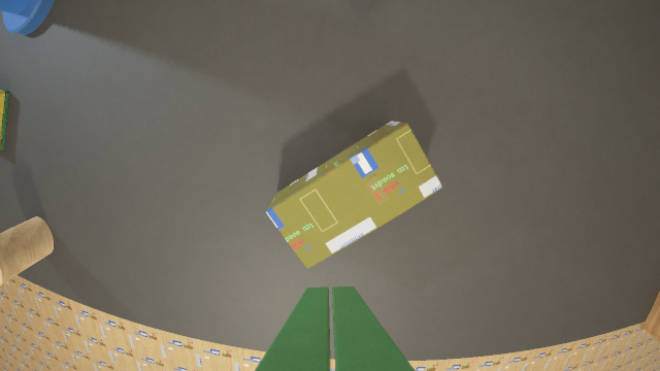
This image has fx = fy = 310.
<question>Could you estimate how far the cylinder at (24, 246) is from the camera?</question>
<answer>I'd estimate 19.6 centimeters.</answer>
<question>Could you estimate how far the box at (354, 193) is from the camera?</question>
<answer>I'd estimate 18.3 centimeters.</answer>
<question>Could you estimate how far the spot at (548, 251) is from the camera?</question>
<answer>I'd estimate 24.8 centimeters.</answer>
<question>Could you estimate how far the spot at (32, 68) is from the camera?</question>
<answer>I'd estimate 19.9 centimeters.</answer>
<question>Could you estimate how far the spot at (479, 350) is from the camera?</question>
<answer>I'd estimate 27.4 centimeters.</answer>
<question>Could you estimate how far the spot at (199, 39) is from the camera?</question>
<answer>I'd estimate 20.4 centimeters.</answer>
